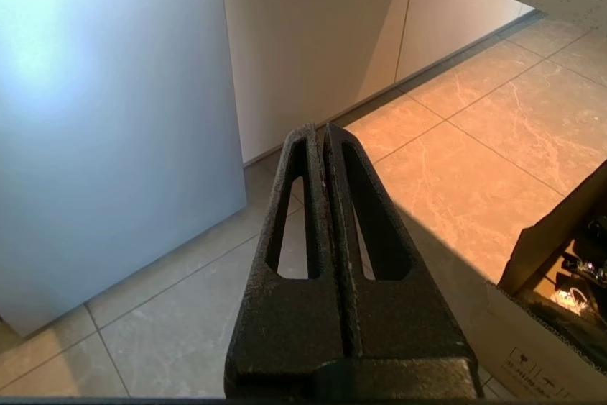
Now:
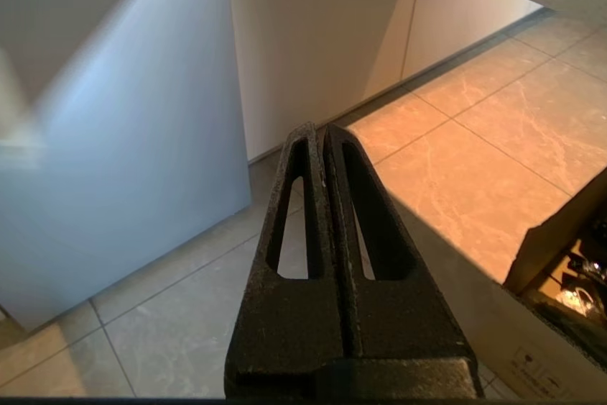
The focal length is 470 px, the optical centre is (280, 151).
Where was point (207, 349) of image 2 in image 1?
[204, 353]
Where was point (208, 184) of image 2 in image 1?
[203, 187]
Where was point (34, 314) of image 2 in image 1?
[29, 319]
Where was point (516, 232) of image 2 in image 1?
[511, 233]
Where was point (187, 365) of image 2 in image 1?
[183, 369]
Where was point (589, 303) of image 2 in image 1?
[583, 302]
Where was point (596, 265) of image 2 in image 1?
[590, 265]
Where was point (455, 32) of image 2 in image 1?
[448, 34]
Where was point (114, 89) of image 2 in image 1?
[109, 92]
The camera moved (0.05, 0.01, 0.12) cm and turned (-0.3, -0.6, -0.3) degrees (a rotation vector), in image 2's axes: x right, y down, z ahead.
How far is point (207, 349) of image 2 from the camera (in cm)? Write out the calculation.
In image 1: (204, 353)
Lens distortion: small
Without the rotation = (204, 353) rotated by (0.3, 0.6, 0.3) degrees = (208, 349)
Disparity in x = 208 - 207 = 1 px, too small to triangulate
Estimated depth: about 102.3 cm
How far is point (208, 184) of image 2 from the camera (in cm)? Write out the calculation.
In image 1: (203, 187)
Lens distortion: small
Without the rotation = (203, 187) rotated by (0.3, 0.6, 0.3) degrees = (208, 184)
Disparity in x = 208 - 208 = 0 px, too small to triangulate
Estimated depth: about 111.8 cm
